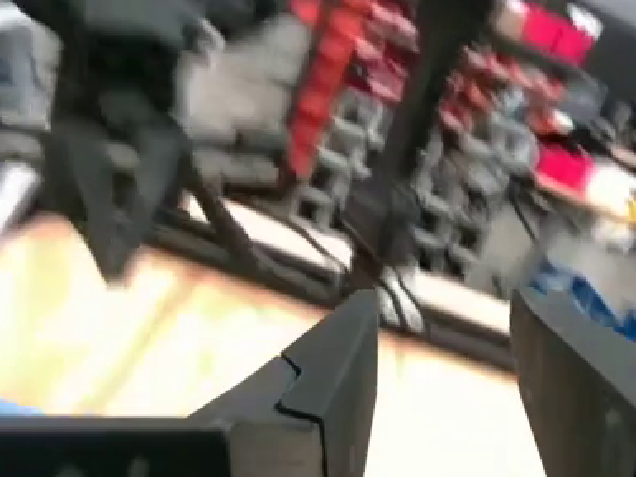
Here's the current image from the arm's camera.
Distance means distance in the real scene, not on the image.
distance between the spot at (104, 368) and the spot at (626, 51): 467 centimetres
farther from lens, the spot at (47, 147) or the spot at (541, 81): The spot at (541, 81)
the spot at (104, 368) distance from lens: 47 centimetres
